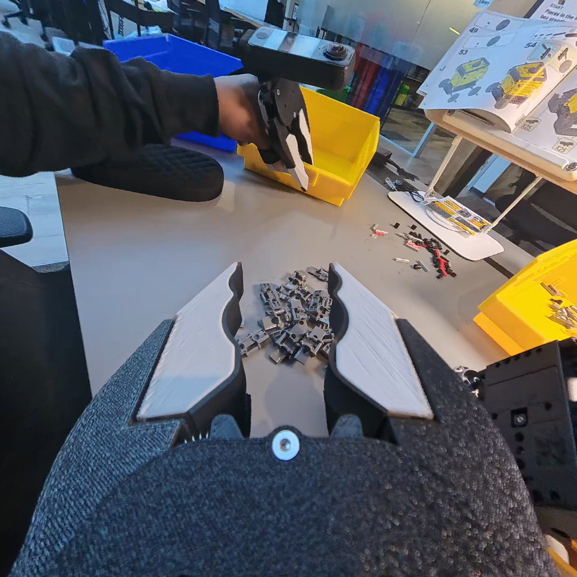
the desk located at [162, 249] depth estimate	26.0 cm.
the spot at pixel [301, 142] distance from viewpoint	36.8 cm.
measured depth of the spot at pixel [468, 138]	41.5 cm.
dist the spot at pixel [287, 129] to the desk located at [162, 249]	24.5 cm.
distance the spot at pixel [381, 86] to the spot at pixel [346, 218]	513.8 cm.
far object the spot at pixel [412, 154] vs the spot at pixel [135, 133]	The spot at pixel [412, 154].
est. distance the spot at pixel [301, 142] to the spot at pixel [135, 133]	22.0 cm.
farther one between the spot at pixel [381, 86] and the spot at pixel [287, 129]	The spot at pixel [381, 86].
